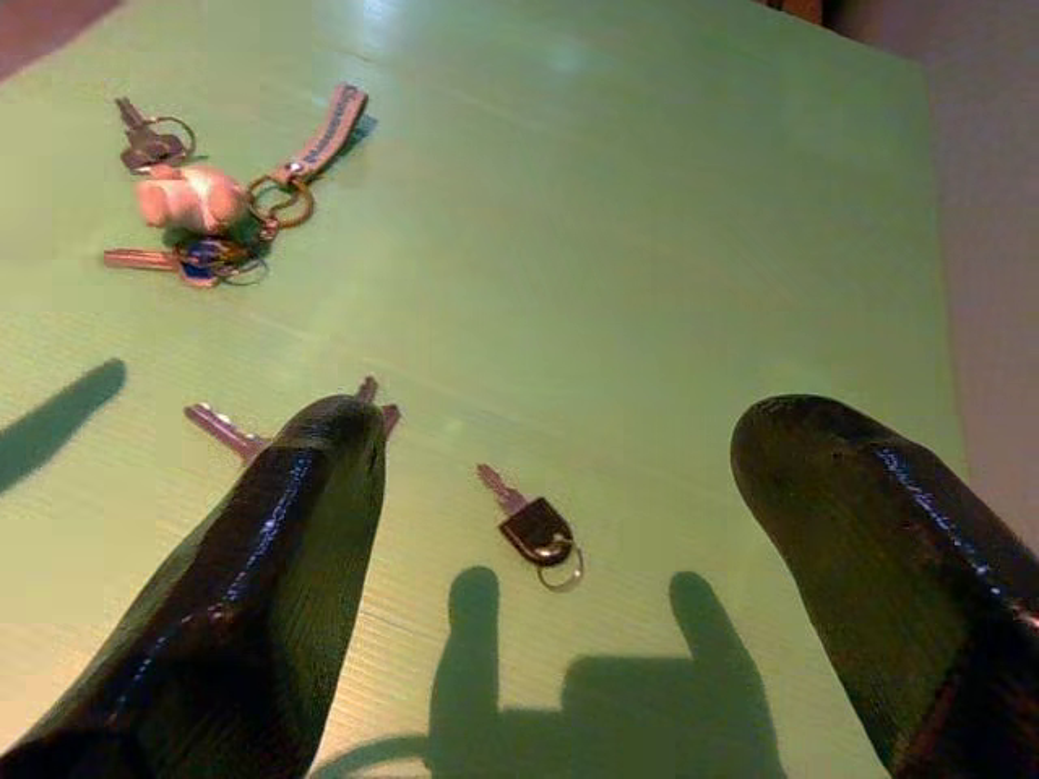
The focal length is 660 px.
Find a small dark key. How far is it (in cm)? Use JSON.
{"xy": [536, 528], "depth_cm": 22.1}
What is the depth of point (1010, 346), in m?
0.285
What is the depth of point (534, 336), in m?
0.273
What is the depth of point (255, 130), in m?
0.308
